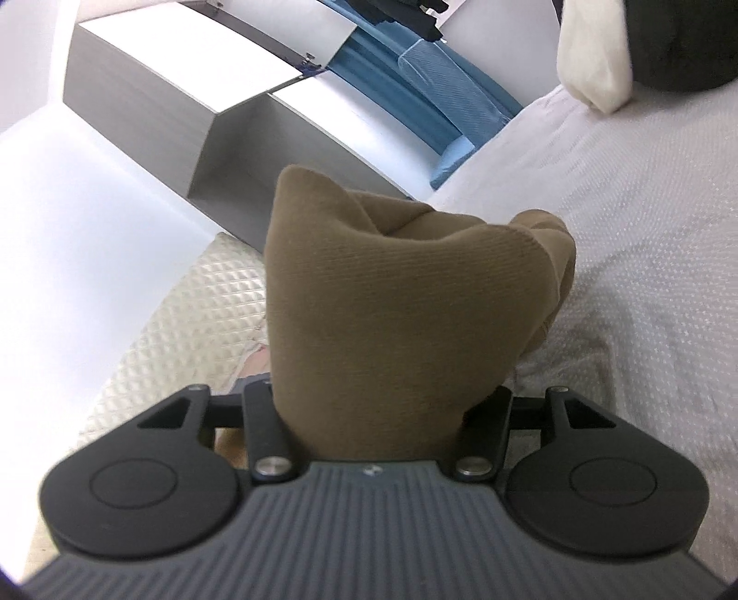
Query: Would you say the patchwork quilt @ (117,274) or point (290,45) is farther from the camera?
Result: This image doesn't seem to have a patchwork quilt in it.
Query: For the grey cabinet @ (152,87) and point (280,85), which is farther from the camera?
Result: Point (280,85)
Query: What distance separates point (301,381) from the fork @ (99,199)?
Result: I'd need a view that shows the fork, and this one doesn't.
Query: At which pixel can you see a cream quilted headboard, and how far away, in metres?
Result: (193,304), 1.155 meters
